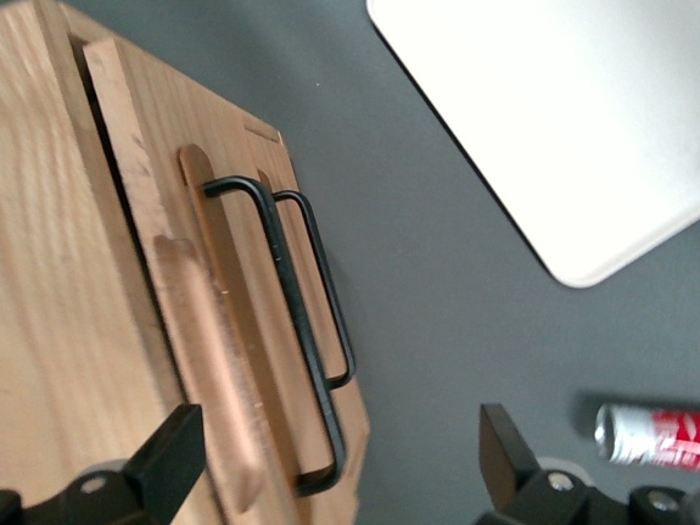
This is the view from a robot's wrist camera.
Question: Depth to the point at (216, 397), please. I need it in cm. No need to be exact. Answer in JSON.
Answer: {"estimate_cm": 22}

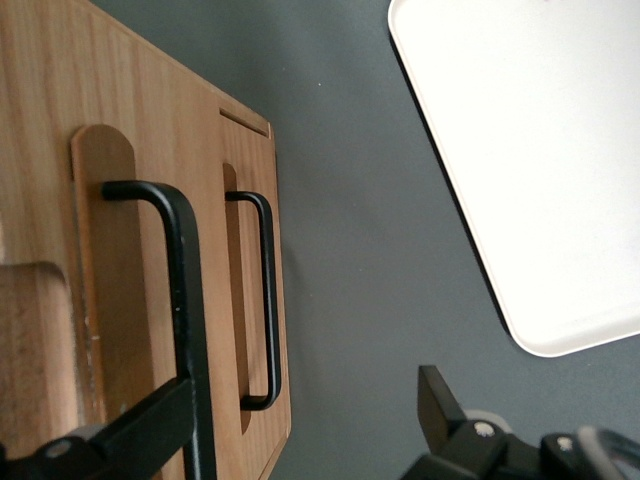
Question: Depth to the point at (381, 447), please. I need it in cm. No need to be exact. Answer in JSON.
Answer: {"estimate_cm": 42}

